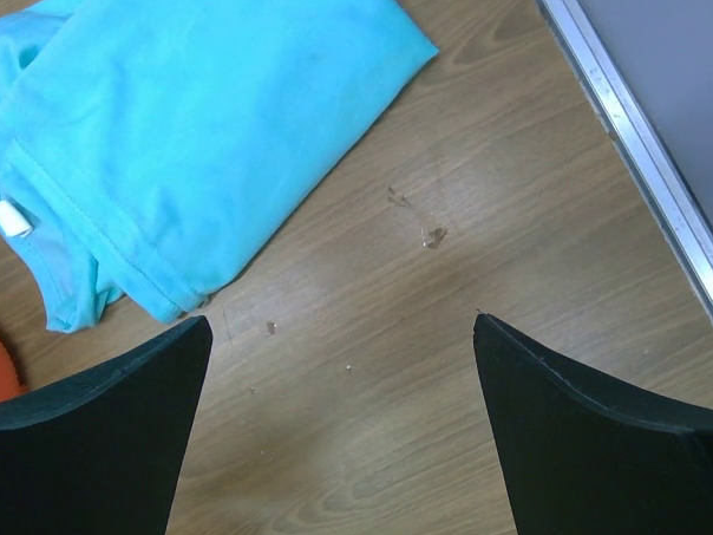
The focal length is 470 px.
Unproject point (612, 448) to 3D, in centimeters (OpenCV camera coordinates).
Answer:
(3.8, 2.7, 6.9)

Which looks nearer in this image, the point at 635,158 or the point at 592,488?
the point at 592,488

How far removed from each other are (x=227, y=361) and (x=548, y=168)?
0.811 feet

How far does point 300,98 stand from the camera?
0.930ft

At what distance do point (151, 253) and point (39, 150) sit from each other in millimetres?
107

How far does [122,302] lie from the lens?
0.338 metres

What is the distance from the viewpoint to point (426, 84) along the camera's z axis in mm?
291

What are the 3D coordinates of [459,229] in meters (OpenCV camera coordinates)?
(0.065, -0.024, 0.292)

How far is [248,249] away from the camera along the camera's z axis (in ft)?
1.006

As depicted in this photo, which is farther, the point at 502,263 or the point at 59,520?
the point at 502,263

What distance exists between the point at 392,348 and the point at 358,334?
0.024m

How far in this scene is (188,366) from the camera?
0.427ft

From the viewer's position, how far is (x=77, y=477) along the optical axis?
0.079m

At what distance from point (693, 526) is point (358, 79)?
0.882 feet

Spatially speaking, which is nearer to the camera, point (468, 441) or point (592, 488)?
point (592, 488)

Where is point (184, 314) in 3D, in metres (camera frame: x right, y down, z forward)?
(-0.122, 0.034, 0.329)

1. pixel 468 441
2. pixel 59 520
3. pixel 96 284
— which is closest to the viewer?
pixel 59 520

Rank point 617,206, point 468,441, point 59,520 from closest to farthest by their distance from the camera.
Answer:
point 59,520 → point 617,206 → point 468,441

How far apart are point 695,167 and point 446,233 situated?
15.1 cm

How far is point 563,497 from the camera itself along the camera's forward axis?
0.281 feet

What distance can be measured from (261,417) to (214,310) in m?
0.082

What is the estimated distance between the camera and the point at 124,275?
308 millimetres

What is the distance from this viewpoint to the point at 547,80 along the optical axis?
0.278 meters
